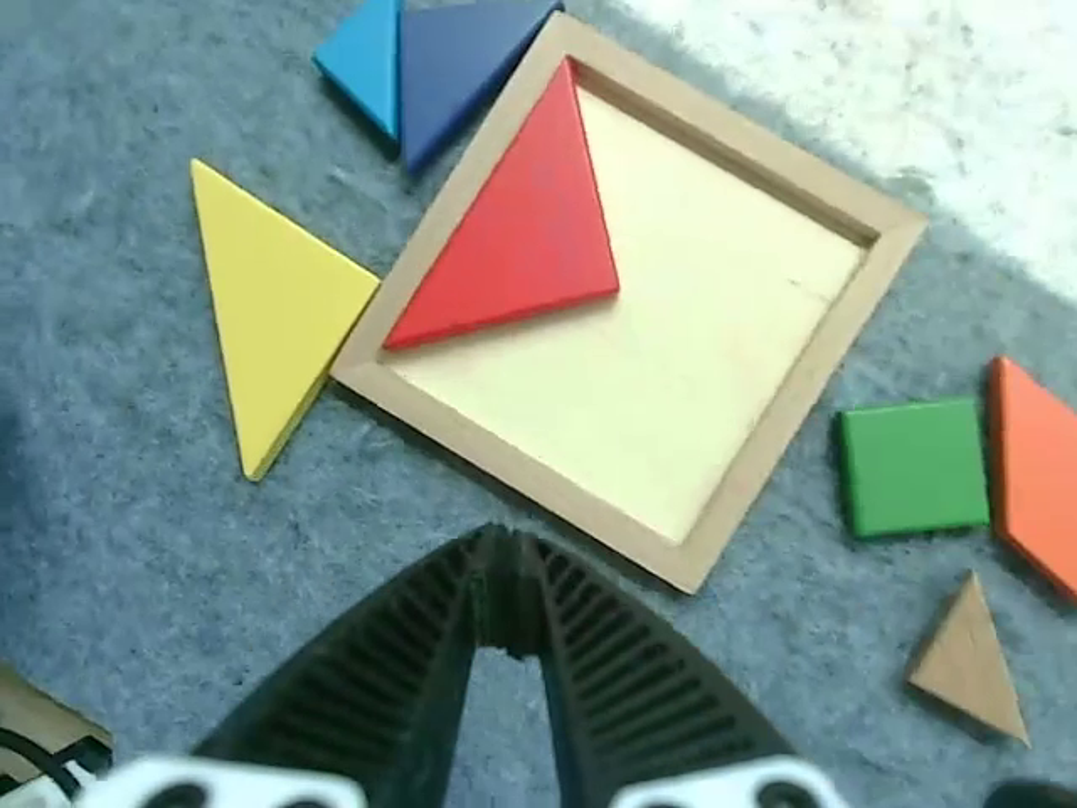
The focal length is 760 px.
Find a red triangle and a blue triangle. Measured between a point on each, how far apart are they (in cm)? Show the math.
Red triangle: at (520, 234), depth ~ 22.1 cm
Blue triangle: at (364, 68), depth ~ 22.3 cm
Gap in the image plane ~ 6.7 cm
Depth gap = 22.3 - 22.1 = 0.2 cm
Distance = sqrt(gap in the image plane**2 + depth gap**2) = sqrt(6.7**2 + 0.2**2) = 6.7 cm
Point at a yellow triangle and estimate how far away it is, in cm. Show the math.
Pixel: (270, 312)
Edge pixels: (214, 321), (372, 295)
Size in the image = sqrt((372 - 214)**2 + (321 - 295)**2) = 160 px
Real size ~ 4.8 cm
Depth = focal length * real size / size in the image = 760 * 4.8 / 160 = 22.8 cm
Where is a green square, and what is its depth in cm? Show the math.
Pixel: (914, 468)
Edge pixels: (904, 405), (921, 533)
Size in the image = sqrt((921 - 904)**2 + (533 - 405)**2) = 129 px
Real size ~ 3.5 cm
Depth = focal length * real size / size in the image = 760 * 3.5 / 129 = 20.6 cm
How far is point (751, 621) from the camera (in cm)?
21.8
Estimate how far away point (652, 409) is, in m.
0.22
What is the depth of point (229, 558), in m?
0.23
